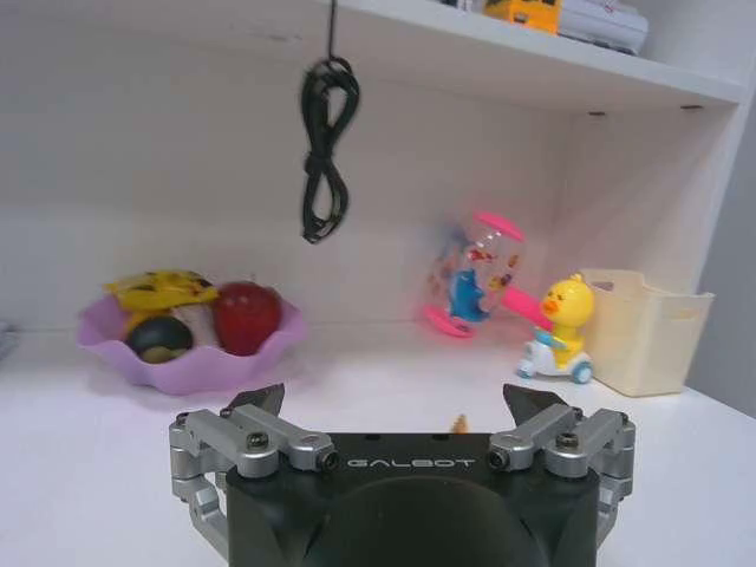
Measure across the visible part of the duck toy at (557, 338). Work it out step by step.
Physical span ~ 11.1 cm
Endpoints: (554, 376), (564, 280)
Span in pixels = sqrt((564 - 554)**2 + (376 - 280)**2) = 97 px
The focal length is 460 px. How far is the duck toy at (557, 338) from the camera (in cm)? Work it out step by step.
Depth = focal length * physical span / span in pixels = 460 * 11.1 / 97 = 52.6 cm
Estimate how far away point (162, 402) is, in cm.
40.3
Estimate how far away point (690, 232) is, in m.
0.540
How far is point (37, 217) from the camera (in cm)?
50.0
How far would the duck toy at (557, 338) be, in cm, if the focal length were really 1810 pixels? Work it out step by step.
Depth = focal length * physical span / span in pixels = 1810 * 11.1 / 97 = 207.1 cm
